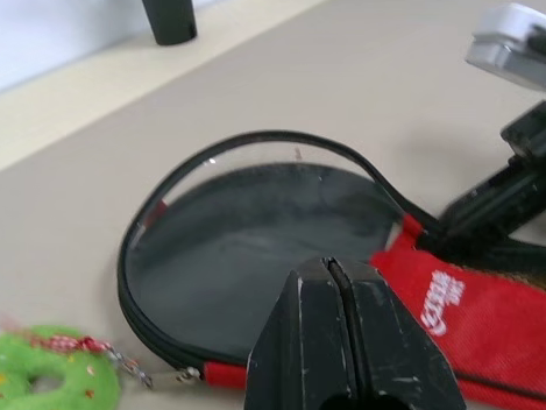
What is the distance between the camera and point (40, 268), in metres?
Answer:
0.314 metres
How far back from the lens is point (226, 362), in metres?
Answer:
0.206 metres
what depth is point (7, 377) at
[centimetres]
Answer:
21.8 centimetres
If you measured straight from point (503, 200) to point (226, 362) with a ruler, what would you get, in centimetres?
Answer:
16.6 centimetres
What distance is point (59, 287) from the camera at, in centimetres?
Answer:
29.8 centimetres
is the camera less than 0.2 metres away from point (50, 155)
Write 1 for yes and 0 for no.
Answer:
0
